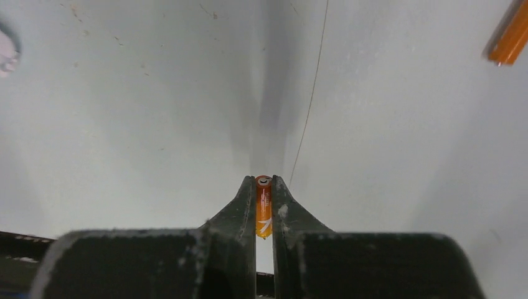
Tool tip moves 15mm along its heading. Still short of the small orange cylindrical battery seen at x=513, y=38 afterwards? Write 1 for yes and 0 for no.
1
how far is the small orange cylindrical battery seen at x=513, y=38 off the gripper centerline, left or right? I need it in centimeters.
right by 11.3
